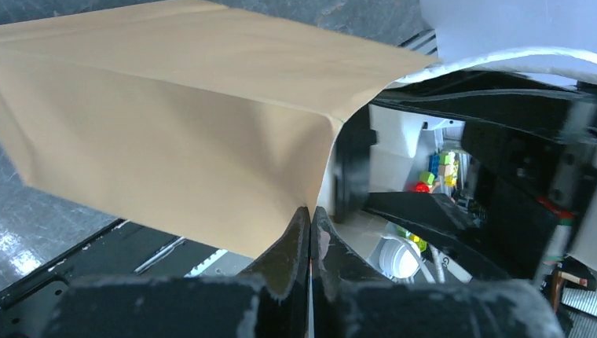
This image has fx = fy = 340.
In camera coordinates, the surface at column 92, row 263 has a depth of 397 mm.
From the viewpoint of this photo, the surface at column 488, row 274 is 197 mm away.
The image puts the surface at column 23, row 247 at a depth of 355 mm.
